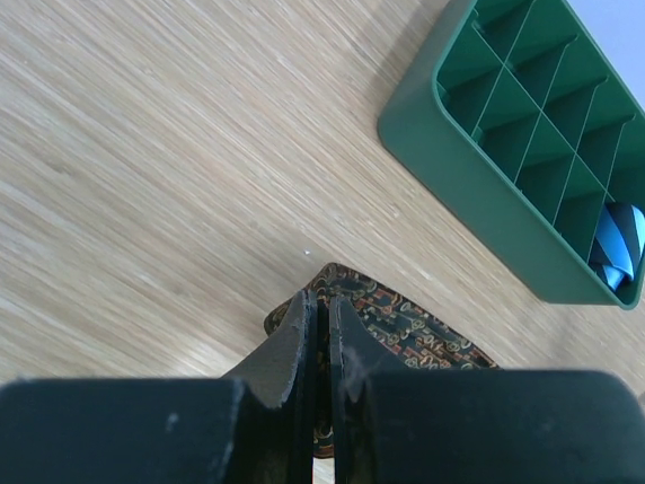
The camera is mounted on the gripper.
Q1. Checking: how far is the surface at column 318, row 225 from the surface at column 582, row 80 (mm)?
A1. That's roughly 352 mm.

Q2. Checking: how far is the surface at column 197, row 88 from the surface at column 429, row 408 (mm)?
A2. That's roughly 325 mm.

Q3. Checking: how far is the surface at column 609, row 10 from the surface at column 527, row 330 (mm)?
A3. That's roughly 371 mm.

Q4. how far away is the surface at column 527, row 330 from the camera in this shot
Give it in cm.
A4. About 45.1 cm.

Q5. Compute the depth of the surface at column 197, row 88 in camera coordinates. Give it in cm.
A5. Estimated at 31.8 cm.

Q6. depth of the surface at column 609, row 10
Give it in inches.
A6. Roughly 19.4 in from the viewpoint.

